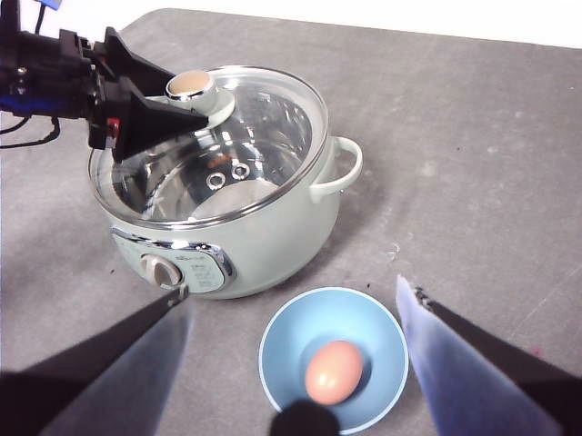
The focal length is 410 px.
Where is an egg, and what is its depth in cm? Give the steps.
Location: (334, 368)
Edge pixels: (318, 402), (349, 341)
Span in pixels = √((349 − 318)² + (402 − 341)²) = 68 px
Actual span ≈ 5.5 cm
Distance = focal length × actual span ÷ span in pixels = 410 × 5.5 ÷ 68 = 33.2 cm
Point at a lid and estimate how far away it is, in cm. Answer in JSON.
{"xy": [209, 176], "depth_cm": 48.7}
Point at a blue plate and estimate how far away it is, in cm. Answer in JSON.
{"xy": [322, 315], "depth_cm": 38.1}
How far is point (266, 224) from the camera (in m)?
0.351
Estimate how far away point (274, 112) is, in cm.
45.3
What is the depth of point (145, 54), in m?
0.840
